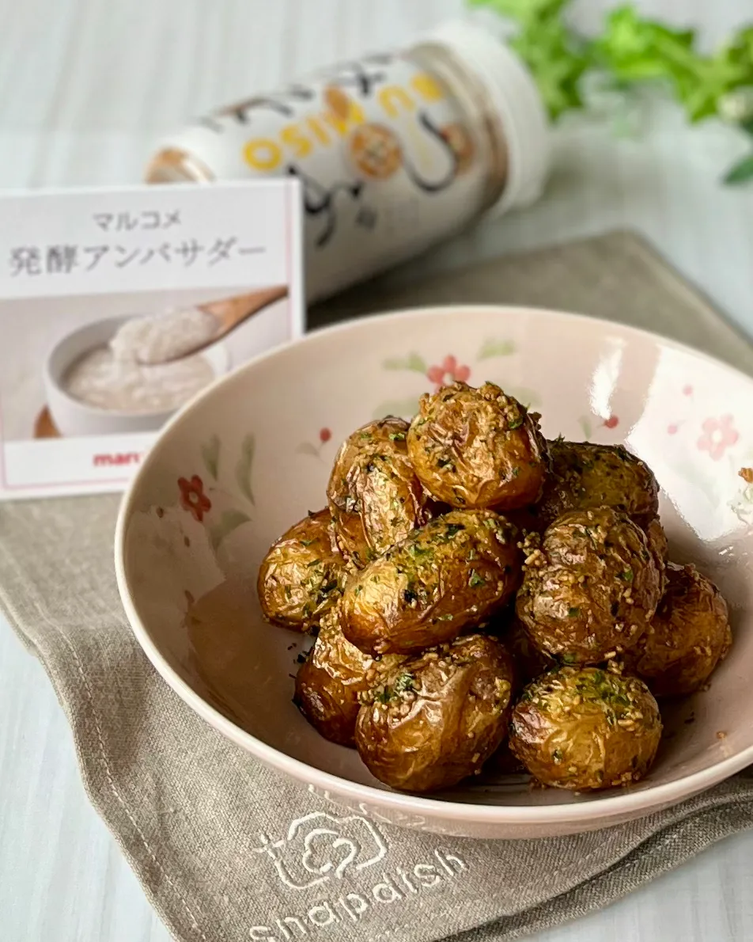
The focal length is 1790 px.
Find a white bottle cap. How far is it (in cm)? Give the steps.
Location: (506, 104)
Opposite edges: (467, 21), (540, 193)
Apparent span = sqrt((540 - 467)^2 + (193 - 21)^2) = 187 px
Actual span ≈ 6.5 cm
Distance from the camera = focal length * actual span / apparent span = 1790 * 6.5 / 187 = 62.2 cm
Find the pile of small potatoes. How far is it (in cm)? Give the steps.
Location: (491, 601)
Opposite edges: (284, 537), (709, 673)
Apparent span = sqrt((709 - 284)^2 + (673 - 537)^2) = 446 px
Actual span ≈ 10.6 cm
Distance from the camera = focal length * actual span / apparent span = 1790 * 10.6 / 446 = 42.5 cm
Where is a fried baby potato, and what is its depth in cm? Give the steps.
Location: (433, 584)
Opposite edges: (345, 635), (516, 535)
Apparent span = sqrt((516 - 345)^2 + (635 - 535)^2) = 198 px
Actual span ≈ 4.6 cm
Distance from the camera = focal length * actual span / apparent span = 1790 * 4.6 / 198 = 41.6 cm
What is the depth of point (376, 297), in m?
0.64
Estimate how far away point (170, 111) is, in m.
0.73
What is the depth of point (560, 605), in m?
0.41
